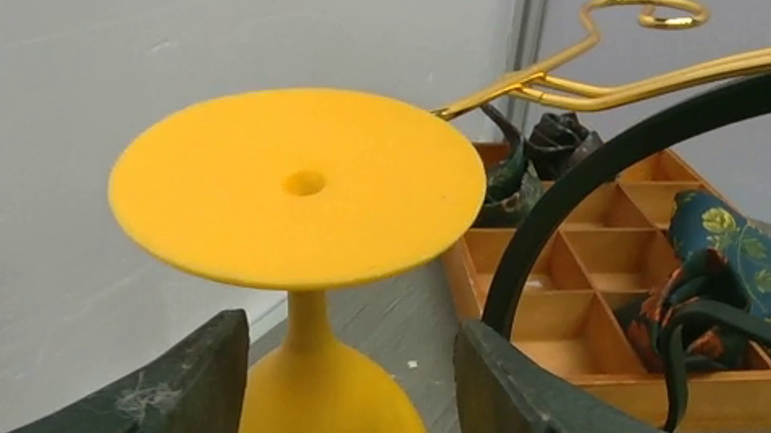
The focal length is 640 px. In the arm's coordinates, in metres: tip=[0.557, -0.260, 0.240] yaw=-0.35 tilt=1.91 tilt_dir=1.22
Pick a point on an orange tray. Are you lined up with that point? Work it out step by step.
Orange tray: pixel (611, 251)
Spot straight below the gripper: (349, 326)
Error right in the picture ≈ 0.215 m
Error up in the picture ≈ 0.335 m
Picture right, in the arm's axes = (cos(yaw), sin(yaw)) = (cos(-0.35), sin(-0.35)) = (0.939, -0.343)
Picture up, in the arm's axes = (-sin(yaw), cos(yaw)) = (0.343, 0.939)
Move = error right × picture right + error up × picture up = 0.215 × (0.939, -0.343) + 0.335 × (0.343, 0.939) = (0.317, 0.241) m
New position = tip + move = (0.557, -0.260) + (0.317, 0.241) = (0.874, -0.019) m
Distance to move = √(0.317² + 0.241²) = 0.398 m
Lined up (within 0.02 m)? 0.398 ≥ 0.02, so no
